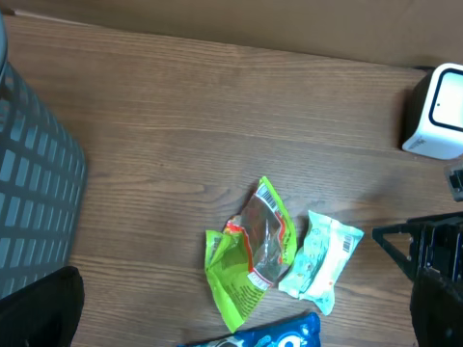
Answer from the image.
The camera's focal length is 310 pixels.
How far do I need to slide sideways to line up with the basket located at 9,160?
20 cm left or so.
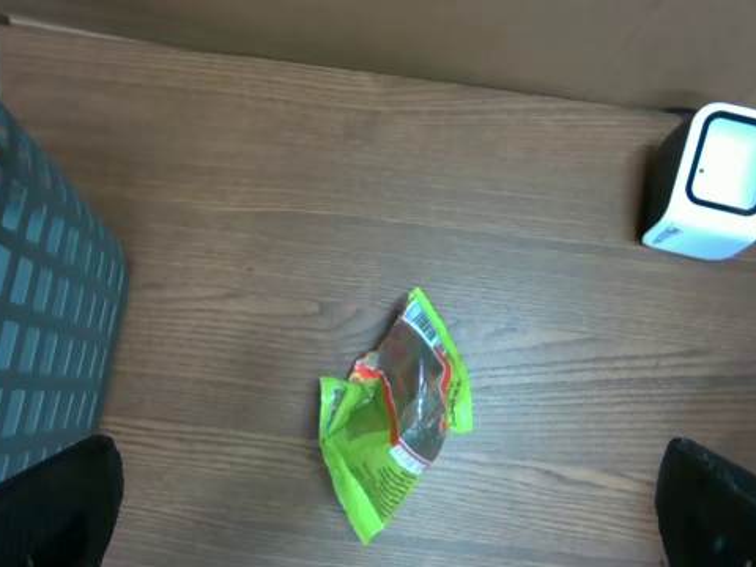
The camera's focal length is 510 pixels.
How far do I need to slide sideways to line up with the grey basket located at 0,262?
21 cm left or so.
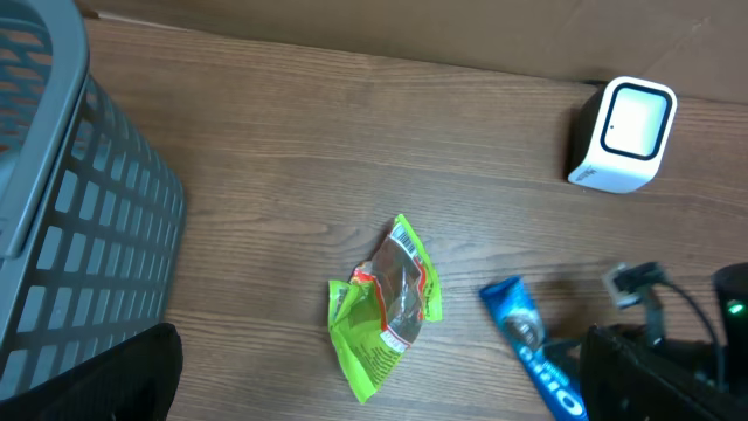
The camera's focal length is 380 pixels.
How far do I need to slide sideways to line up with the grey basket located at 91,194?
21 cm left or so.
